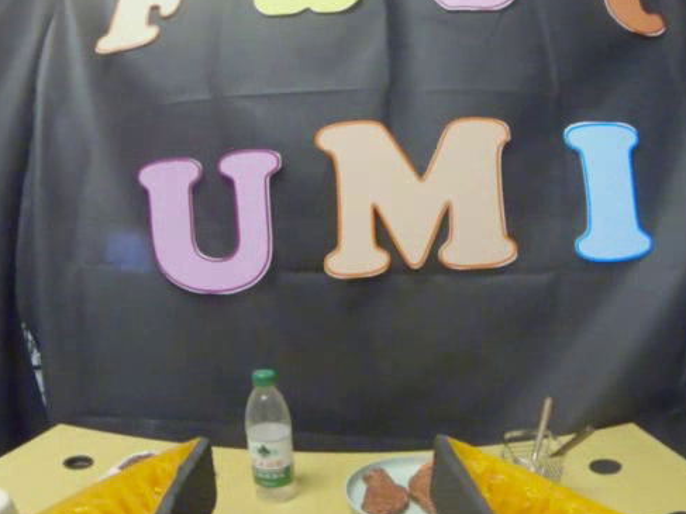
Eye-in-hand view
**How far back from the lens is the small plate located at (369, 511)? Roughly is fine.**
about 54 cm

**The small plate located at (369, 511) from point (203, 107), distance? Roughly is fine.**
about 94 cm

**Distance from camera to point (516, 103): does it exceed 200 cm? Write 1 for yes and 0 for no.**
0

